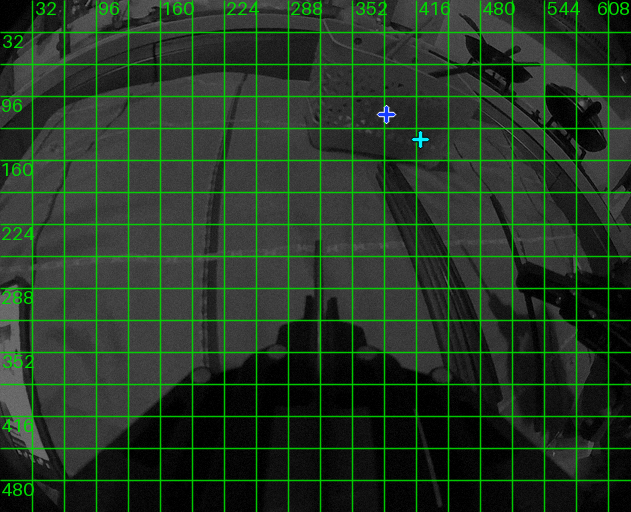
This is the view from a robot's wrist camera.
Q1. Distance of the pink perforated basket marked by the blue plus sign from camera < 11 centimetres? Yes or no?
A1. No.

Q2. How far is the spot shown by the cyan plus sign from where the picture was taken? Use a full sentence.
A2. The image puts the spot shown by the cyan plus sign at a depth of 21.4 centimetres.

